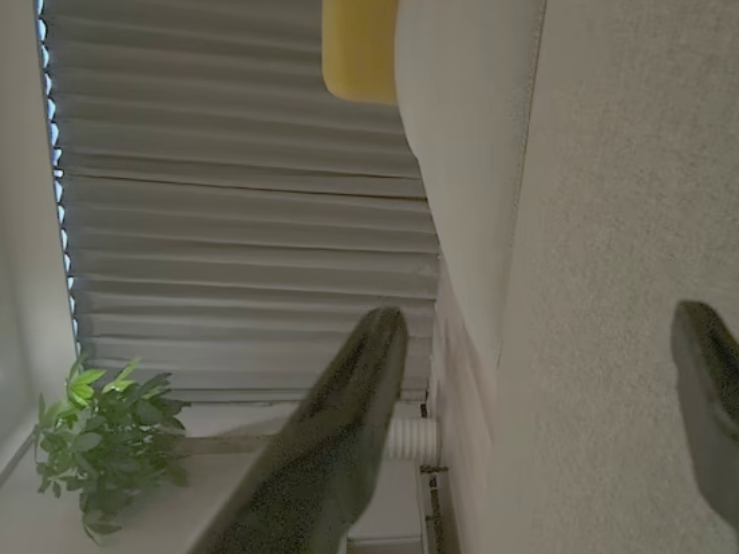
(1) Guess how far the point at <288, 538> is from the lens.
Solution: 0.07 m
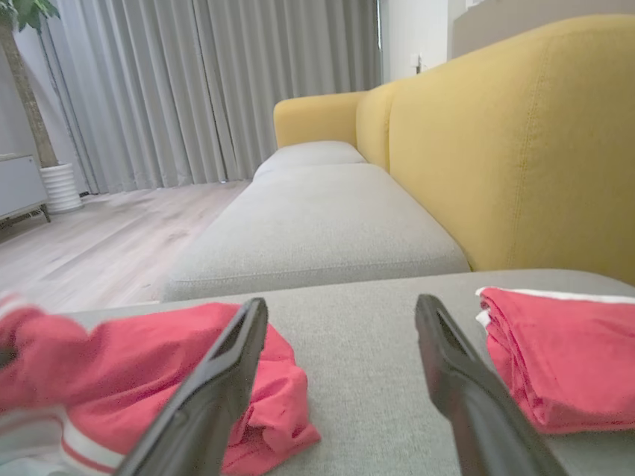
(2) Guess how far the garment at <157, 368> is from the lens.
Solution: 0.21 m
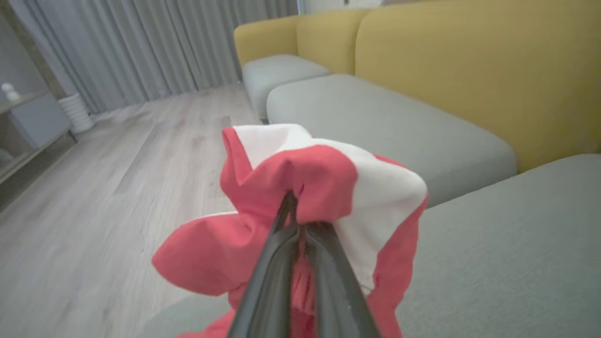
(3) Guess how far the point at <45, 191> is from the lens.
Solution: 1.43 m
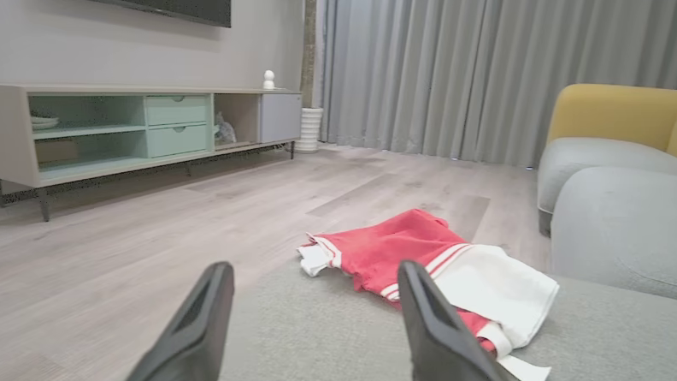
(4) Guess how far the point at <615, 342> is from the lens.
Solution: 0.34 m
